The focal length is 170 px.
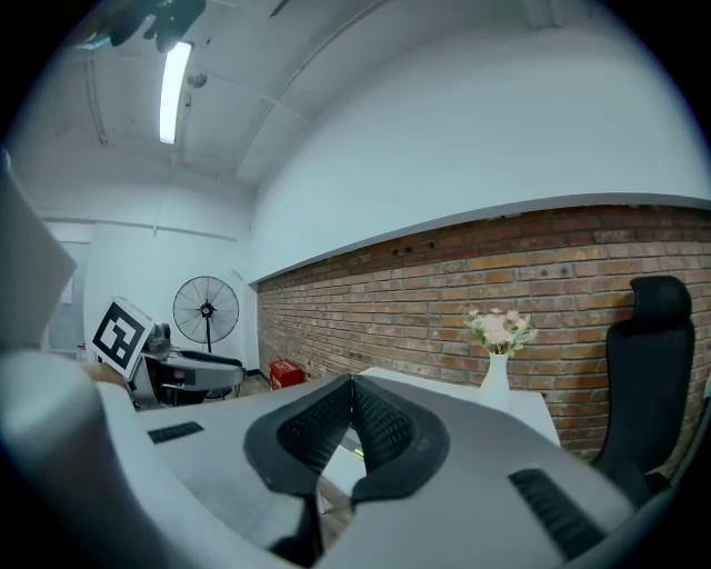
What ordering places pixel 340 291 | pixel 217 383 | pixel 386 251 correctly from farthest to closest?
pixel 340 291, pixel 386 251, pixel 217 383

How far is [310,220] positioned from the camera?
3.700 feet

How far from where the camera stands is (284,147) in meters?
1.68

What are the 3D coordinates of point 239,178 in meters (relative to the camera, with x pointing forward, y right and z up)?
(2.055, -1.836, 1.716)

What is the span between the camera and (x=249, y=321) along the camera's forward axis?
7.042ft

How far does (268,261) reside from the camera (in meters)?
1.63

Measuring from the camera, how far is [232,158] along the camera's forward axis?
5.595 feet

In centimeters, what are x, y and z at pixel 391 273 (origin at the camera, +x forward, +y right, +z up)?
(84.4, 18.3, 6.7)

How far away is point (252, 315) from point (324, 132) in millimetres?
2372

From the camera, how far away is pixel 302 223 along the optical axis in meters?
1.20

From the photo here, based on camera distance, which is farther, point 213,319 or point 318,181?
point 213,319

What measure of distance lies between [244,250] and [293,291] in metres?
1.41

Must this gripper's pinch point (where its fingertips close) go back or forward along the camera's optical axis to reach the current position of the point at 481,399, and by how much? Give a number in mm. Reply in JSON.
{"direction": "forward", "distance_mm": 276}

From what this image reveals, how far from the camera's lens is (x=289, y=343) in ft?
4.93

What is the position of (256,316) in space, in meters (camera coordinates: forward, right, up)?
(2.211, -1.451, -0.424)

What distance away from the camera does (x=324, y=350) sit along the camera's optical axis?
114.8 centimetres

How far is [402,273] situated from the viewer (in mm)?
801

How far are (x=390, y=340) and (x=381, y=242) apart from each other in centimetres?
52.1

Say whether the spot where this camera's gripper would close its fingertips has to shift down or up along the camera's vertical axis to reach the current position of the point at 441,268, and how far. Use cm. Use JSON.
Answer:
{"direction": "up", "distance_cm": 13.4}

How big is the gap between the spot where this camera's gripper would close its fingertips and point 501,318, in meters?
0.53

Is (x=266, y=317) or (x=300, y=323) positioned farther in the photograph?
(x=266, y=317)

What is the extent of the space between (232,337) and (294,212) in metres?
1.92

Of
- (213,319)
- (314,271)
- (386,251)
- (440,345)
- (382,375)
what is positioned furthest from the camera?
(213,319)

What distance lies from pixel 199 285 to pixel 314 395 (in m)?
2.15

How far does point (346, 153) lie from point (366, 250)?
66.9 cm

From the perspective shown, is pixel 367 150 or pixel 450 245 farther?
pixel 367 150

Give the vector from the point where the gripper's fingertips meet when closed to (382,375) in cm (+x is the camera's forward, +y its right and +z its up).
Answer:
(65.6, 13.8, -37.9)
